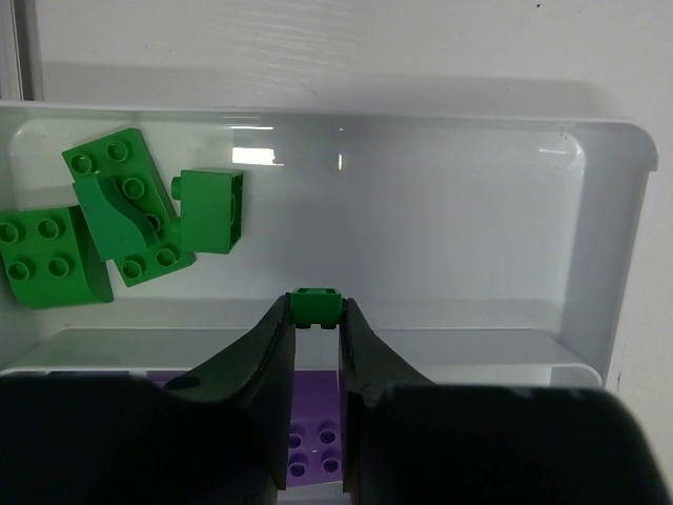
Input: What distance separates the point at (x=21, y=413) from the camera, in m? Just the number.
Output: 0.032
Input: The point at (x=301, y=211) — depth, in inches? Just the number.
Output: 7.5
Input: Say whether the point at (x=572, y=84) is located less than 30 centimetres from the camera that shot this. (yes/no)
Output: yes
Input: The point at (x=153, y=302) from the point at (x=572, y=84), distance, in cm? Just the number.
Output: 22.1
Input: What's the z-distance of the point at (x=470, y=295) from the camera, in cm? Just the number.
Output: 20.6
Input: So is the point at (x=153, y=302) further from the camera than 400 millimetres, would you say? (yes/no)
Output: no
